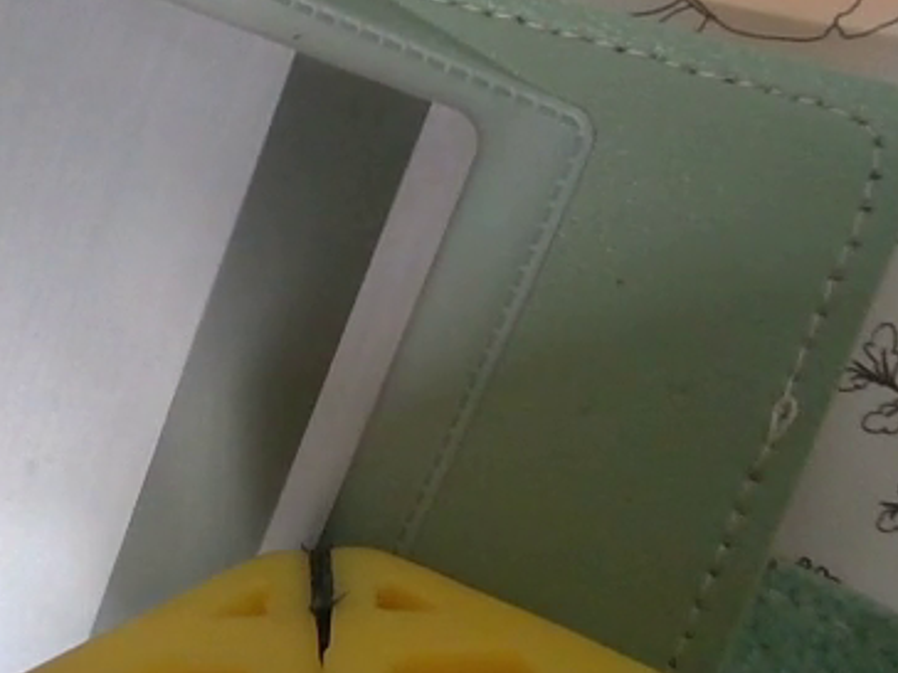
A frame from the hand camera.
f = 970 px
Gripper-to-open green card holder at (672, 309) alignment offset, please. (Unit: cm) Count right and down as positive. [3.0, -3.1]
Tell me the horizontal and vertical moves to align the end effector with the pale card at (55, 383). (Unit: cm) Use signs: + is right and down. [-2.5, -2.0]
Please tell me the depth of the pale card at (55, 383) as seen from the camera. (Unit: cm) 9.2
